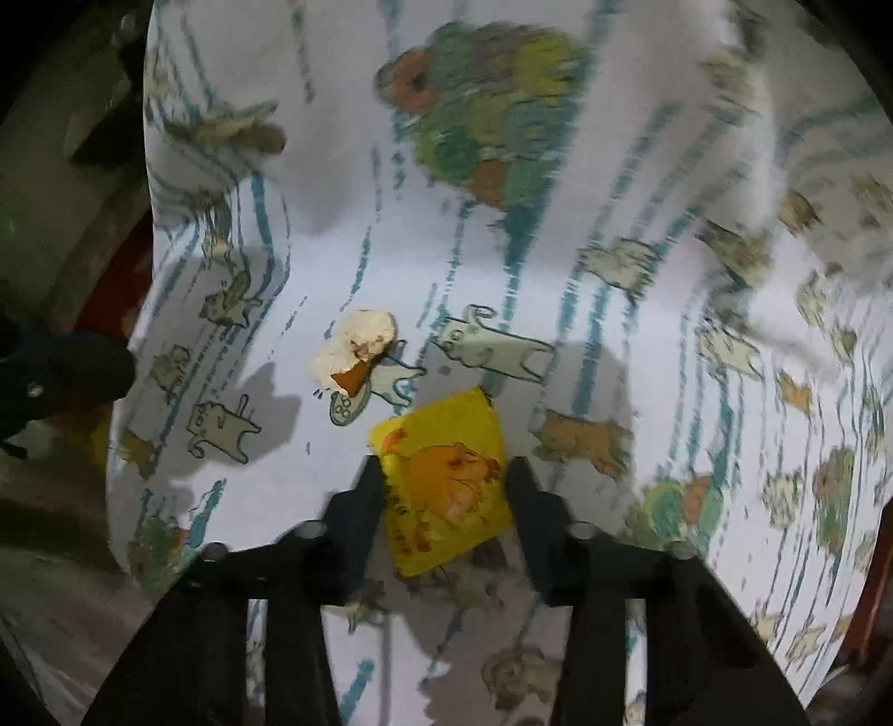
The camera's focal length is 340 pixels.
> What is the maximum extent of the pale food scrap at pixel column 356, row 350?
Around 46 mm long.
> Which is closer to the camera if you compare the white cloth at pixel column 587, row 336 and the yellow wrapper at pixel column 443, row 483?
Pretty sure it's the yellow wrapper.
> Give me the range from the camera to the pale food scrap at pixel column 356, row 350.
The pale food scrap at pixel column 356, row 350 sits about 154 mm away.
